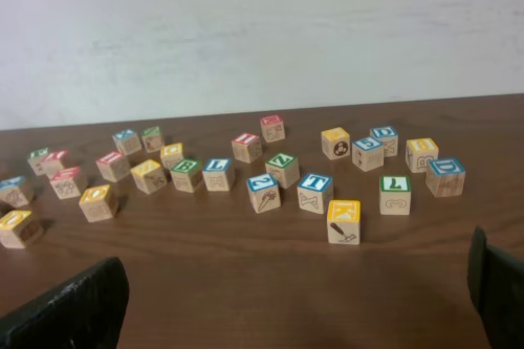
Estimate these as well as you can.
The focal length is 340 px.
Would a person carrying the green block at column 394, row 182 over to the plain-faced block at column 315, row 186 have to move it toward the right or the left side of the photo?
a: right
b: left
b: left
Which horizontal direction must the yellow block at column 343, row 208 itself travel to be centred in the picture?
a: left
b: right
a: left
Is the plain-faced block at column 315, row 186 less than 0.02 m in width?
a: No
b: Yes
a: No
